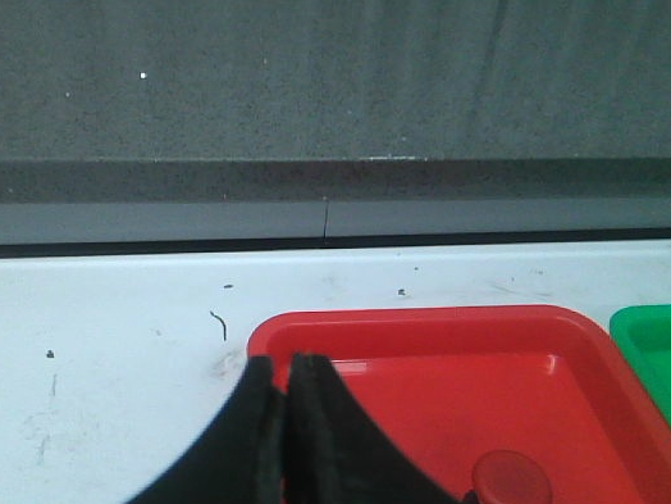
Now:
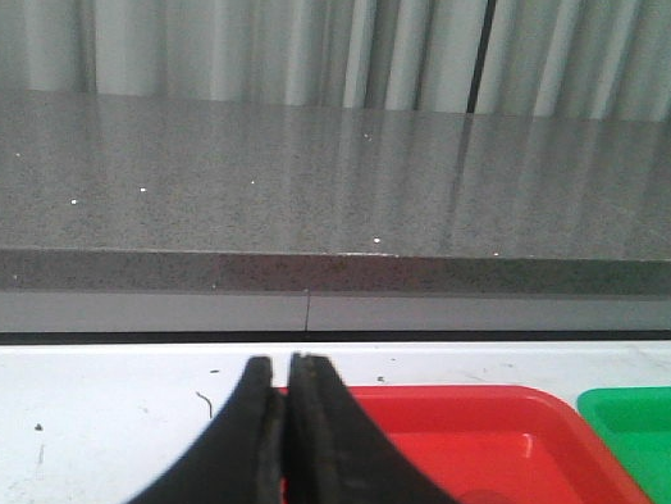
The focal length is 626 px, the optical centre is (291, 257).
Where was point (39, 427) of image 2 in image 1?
[50, 354]
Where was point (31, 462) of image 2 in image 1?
[45, 393]
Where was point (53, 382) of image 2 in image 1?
[62, 301]
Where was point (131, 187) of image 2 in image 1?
[130, 73]
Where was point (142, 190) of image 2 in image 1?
[142, 76]
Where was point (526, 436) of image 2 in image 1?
[551, 356]
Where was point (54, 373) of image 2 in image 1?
[63, 290]
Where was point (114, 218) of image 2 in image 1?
[112, 116]
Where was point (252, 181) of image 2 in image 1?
[265, 59]
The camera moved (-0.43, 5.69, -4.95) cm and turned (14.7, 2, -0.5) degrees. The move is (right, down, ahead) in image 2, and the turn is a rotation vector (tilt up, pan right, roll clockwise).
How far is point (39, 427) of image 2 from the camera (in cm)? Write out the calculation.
Same point in image 1: (50, 354)
Lens distortion: small
With the camera's turn undone = (50, 354) rotated by (-14.7, -2, 0.5) degrees = (3, 530)
Disparity in y = 530 - 427 = 103 px
Pixels from centre = 530 - 257 = 273 px
Depth = (focal length * move down - pixels from centre * move ahead) / disparity = (626 * 5.69 - 273 * (-4.95)) / 103 = (3561.94 - (-1351.35)) / 103 = 4913.29 / 103 = 47.7 cm
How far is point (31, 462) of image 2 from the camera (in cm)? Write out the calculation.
Same point in image 1: (45, 393)
Lens distortion: small
With the camera's turn undone = (45, 393) rotated by (-14.7, -2, 0.5) degrees = (-8, 577)
Disparity in y = 577 - 462 = 115 px
Pixels from centre = 577 - 257 = 320 px
Depth = (focal length * move down - pixels from centre * move ahead) / disparity = (626 * 5.69 - 320 * (-4.95)) / 115 = (3561.94 - (-1584)) / 115 = 5145.94 / 115 = 44.7 cm
